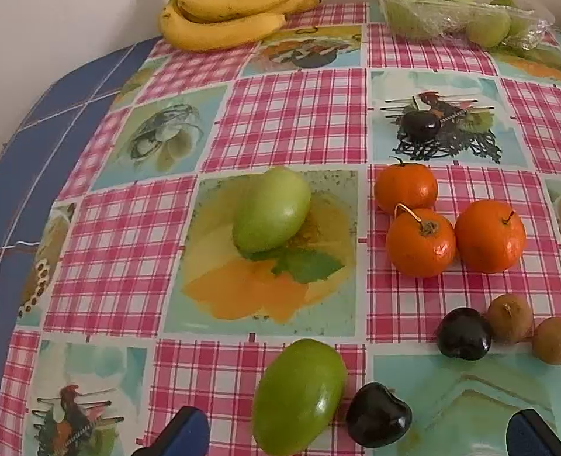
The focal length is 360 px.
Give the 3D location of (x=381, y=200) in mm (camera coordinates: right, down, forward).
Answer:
(55, -16, 192)

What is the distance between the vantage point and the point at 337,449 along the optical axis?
14.2cm

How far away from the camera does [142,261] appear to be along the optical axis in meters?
0.234

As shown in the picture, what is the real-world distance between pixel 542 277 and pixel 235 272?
0.180 m

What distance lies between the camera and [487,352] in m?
0.149

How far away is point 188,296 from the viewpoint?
209mm

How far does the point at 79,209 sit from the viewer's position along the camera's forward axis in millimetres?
286

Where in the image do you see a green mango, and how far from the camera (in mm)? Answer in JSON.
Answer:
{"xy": [300, 404], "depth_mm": 131}

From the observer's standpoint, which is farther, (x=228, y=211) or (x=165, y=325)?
(x=228, y=211)

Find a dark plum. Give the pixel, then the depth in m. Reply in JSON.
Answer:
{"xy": [378, 414], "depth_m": 0.130}

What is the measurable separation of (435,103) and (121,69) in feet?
1.390

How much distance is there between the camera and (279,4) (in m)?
0.362

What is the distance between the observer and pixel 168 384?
0.592 ft

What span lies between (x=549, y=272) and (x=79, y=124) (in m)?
0.490

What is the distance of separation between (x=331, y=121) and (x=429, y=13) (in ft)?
0.525

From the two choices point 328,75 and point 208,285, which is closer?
point 208,285

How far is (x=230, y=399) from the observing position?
16.8cm

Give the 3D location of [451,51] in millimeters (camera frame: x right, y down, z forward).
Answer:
(155, -186, 300)

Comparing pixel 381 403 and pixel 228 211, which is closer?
pixel 381 403
